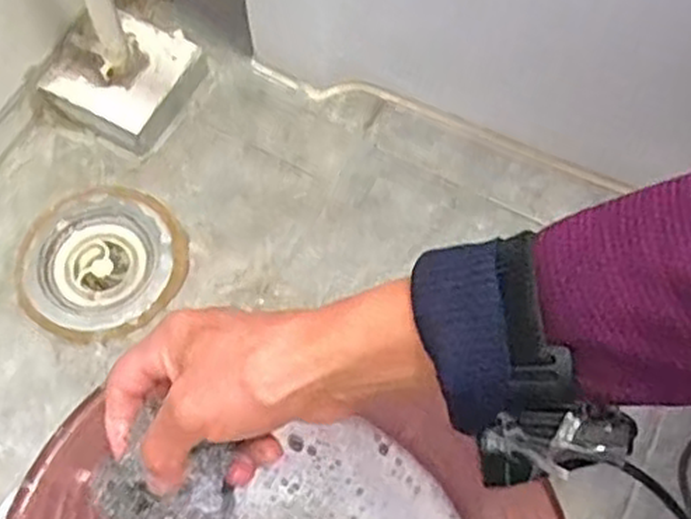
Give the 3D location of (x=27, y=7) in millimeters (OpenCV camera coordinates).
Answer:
(-257, -203, 637)

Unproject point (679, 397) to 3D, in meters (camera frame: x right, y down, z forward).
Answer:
(0.137, 0.057, 0.333)

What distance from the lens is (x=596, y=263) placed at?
0.324m

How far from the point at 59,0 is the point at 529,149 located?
422 millimetres

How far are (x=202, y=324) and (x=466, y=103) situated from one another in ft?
1.309

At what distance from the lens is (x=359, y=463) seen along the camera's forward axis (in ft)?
1.828

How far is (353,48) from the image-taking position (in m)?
0.686

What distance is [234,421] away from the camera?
365 millimetres

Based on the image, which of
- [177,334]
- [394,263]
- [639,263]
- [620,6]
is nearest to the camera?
[639,263]

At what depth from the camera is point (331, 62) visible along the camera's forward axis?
2.309 ft

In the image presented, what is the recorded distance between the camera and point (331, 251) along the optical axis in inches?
25.56

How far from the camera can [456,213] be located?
63.0 centimetres

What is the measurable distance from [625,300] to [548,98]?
38.7 centimetres

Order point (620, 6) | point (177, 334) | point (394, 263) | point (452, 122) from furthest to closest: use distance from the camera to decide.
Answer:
point (452, 122), point (394, 263), point (620, 6), point (177, 334)

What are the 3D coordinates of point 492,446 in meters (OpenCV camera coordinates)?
(0.068, 0.086, 0.370)

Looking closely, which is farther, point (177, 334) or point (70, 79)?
point (70, 79)

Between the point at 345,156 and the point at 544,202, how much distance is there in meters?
0.172

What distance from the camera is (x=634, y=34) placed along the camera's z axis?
1.915ft

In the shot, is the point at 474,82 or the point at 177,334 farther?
the point at 474,82

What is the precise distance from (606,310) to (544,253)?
0.036 m

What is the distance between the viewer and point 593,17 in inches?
23.33

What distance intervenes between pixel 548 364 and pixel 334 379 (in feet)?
0.310
